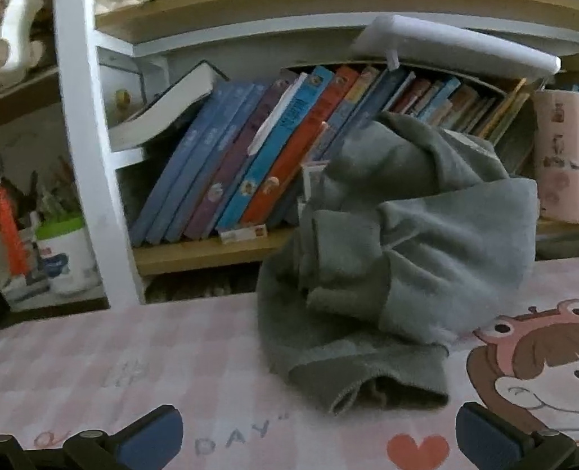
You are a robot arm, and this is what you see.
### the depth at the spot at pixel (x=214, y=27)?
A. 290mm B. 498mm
B.

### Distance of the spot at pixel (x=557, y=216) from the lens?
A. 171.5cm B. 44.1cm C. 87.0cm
B.

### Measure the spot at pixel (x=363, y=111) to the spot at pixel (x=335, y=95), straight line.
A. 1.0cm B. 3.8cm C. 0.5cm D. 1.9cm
B.

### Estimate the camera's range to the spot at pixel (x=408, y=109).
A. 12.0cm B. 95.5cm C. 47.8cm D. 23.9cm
C.

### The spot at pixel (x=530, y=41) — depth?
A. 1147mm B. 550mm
B.

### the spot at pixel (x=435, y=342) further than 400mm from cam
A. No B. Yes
A.

